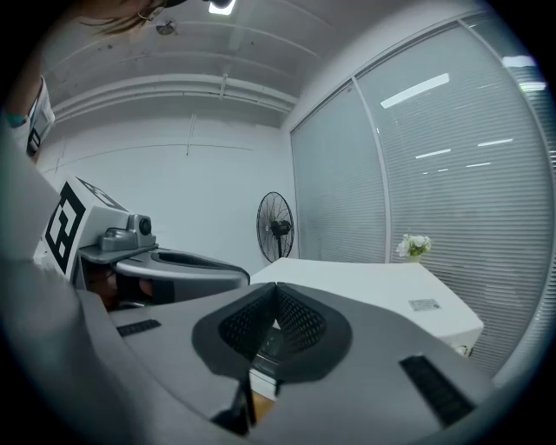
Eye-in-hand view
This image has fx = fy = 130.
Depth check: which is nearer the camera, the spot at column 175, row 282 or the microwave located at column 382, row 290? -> The spot at column 175, row 282 is the nearer one.
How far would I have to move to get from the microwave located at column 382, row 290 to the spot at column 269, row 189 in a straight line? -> That's roughly 173.4 cm.
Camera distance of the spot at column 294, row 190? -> It's roughly 168.9 cm from the lens.
